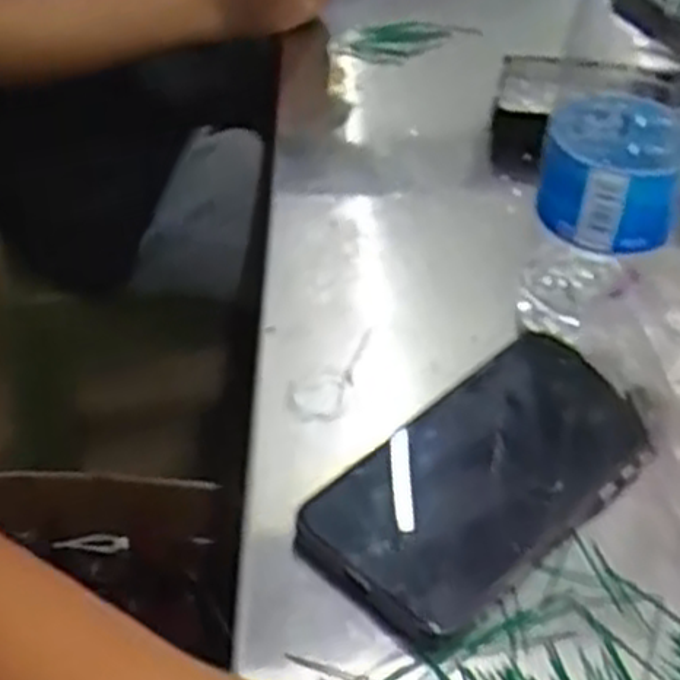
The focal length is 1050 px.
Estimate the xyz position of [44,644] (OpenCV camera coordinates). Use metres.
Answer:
(-0.084, 0.086, 0.298)

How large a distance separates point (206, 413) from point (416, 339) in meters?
1.020

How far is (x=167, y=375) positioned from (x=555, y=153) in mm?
1130

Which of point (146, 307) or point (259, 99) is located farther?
point (146, 307)

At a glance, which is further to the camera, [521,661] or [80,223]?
[80,223]

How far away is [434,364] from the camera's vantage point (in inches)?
19.35

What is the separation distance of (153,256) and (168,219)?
0.053 meters

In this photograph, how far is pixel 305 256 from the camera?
54.2 cm

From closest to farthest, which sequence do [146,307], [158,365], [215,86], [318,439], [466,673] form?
[466,673] → [318,439] → [215,86] → [146,307] → [158,365]

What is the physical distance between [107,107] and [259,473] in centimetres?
43.2

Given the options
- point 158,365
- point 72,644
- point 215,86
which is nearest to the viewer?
point 72,644

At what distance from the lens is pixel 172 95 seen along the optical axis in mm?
787

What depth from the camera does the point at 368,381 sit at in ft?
1.605

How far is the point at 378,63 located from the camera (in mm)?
723

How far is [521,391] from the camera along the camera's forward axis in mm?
479

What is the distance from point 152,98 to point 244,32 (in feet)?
0.368

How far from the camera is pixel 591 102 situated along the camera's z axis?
0.467m

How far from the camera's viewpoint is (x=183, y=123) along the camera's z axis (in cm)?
83.6

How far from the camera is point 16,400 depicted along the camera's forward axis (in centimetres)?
144.4

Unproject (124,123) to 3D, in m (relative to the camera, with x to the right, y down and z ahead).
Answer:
(-0.171, -0.172, 0.815)

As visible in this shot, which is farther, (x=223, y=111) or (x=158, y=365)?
(x=158, y=365)

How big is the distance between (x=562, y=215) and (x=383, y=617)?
0.186 m

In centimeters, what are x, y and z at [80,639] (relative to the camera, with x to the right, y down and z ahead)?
(-7.3, 8.5, 29.7)
